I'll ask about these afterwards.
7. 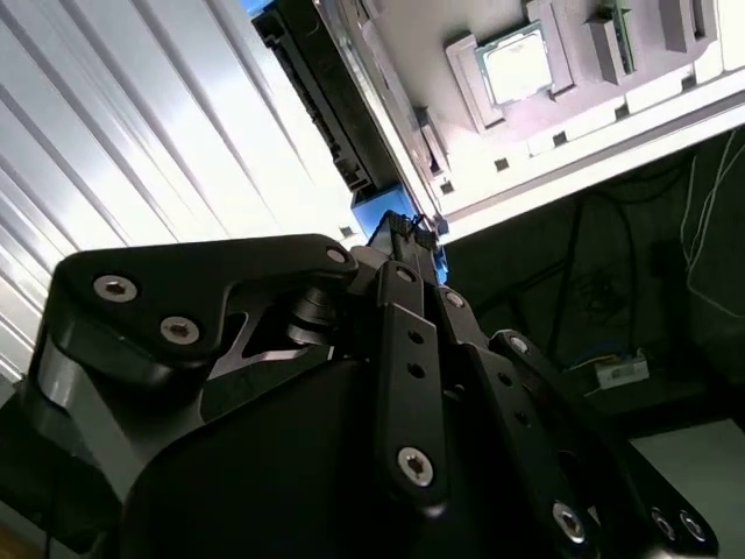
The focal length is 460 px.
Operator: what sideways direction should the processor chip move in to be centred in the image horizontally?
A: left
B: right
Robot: A
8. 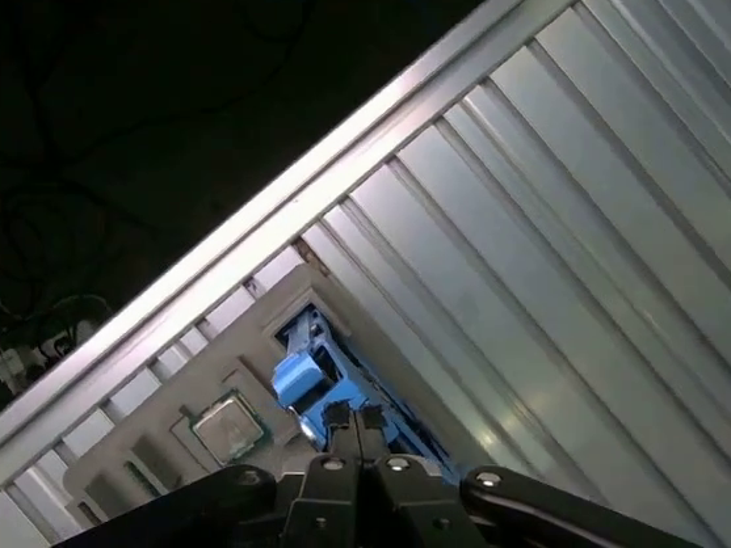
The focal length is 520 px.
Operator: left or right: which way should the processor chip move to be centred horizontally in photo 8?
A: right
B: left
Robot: A
